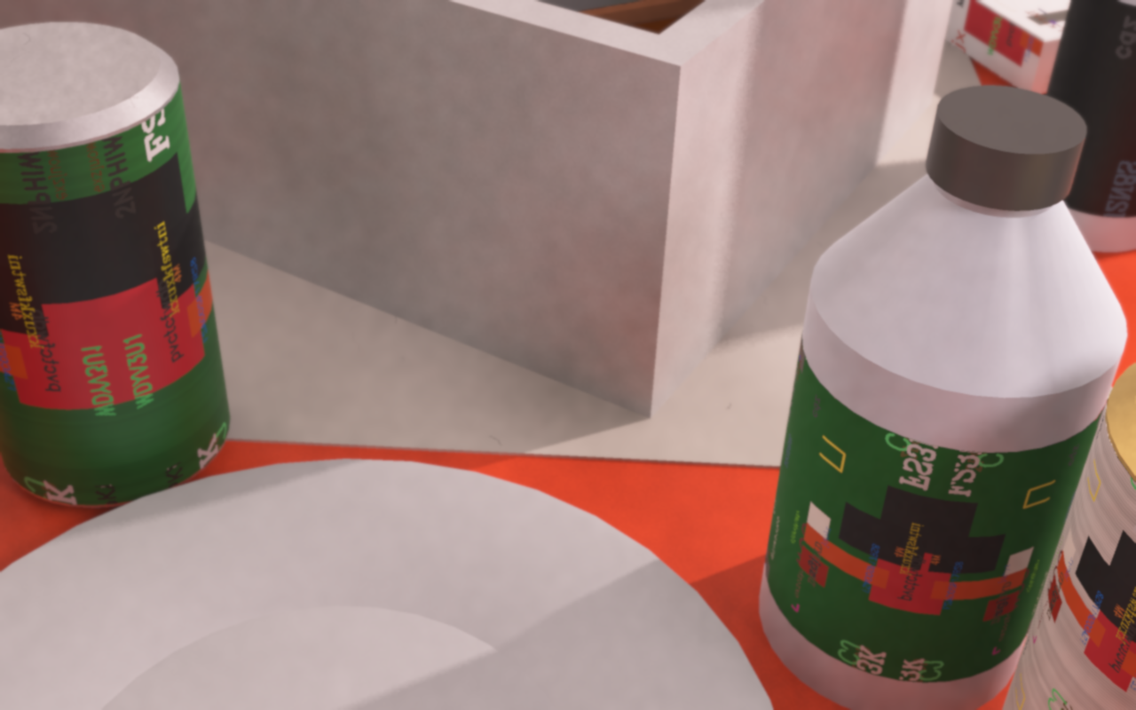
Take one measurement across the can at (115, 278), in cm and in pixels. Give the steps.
True size ~ 13.1 cm
Opposite edges: (115, 27), (115, 507)
Apparent size = 507 - 27 = 480 px
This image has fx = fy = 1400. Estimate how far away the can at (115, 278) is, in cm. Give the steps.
Distance = focal length * true size / apparent size = 1400 * 13.1 / 480 = 38.2 cm
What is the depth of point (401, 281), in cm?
46.7
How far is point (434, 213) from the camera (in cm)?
44.2
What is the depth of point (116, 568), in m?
0.366
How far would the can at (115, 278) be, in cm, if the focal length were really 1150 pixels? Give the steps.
Distance = focal length * true size / apparent size = 1150 * 13.1 / 480 = 31.4 cm
